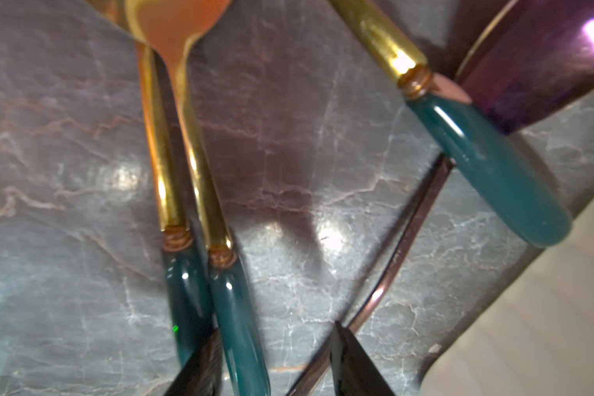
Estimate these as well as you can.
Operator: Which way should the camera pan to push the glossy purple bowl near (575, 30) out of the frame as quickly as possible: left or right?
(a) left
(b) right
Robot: a
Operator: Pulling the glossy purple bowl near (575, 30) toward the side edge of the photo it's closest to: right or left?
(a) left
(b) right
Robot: b
